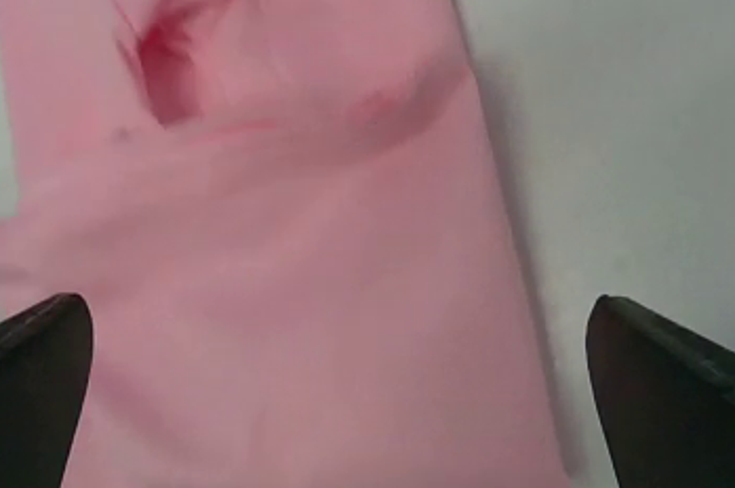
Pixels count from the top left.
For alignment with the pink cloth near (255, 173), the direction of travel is left.
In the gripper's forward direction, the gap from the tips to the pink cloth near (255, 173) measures 0.131 m.
